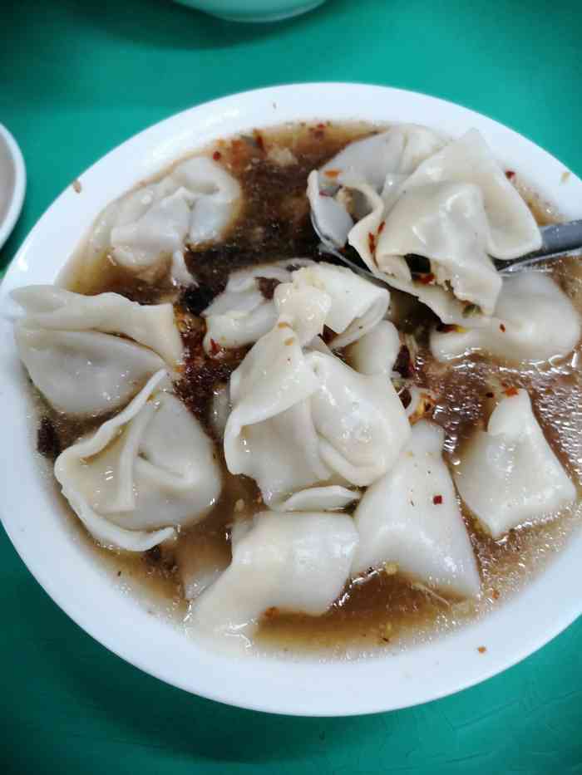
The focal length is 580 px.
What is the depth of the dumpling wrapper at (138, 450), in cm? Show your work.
Edge pixels: (77, 516), (201, 427)
Actual span ≈ 4.9 cm
Span in the image = √((201 − 77)² + (516 − 427)²) = 153 px
Depth = focal length × actual span ÷ span in the image = 580 × 4.9 ÷ 153 = 18.6 cm
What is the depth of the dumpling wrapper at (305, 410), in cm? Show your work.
Edge pixels: (225, 425), (409, 425)
Actual span ≈ 5.8 cm
Span in the image = 409 − 225 = 184 px
Depth = focal length × actual span ÷ span in the image = 580 × 5.8 ÷ 184 = 18.3 cm
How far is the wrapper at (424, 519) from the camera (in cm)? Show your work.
Edge pixels: (426, 422), (426, 586)
Actual span ≈ 5.0 cm
Span in the image = 586 − 422 = 164 px
Depth = focal length × actual span ÷ span in the image = 580 × 5.0 ÷ 164 = 17.7 cm
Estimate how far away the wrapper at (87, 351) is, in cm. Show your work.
Edge pixels: (18, 348), (183, 348)
Actual span ≈ 5.8 cm
Span in the image = 183 − 18 = 165 px
Depth = focal length × actual span ÷ span in the image = 580 × 5.8 ÷ 165 = 20.4 cm
